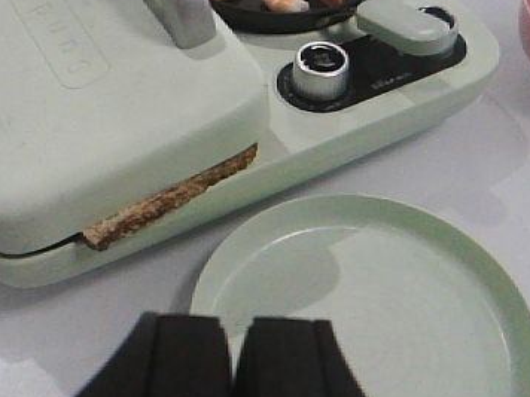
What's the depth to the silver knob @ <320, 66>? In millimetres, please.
431 millimetres

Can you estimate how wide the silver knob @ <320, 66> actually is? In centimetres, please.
3.2 centimetres

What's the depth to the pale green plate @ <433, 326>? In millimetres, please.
405 millimetres

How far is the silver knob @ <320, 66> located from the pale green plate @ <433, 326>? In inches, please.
6.4 inches

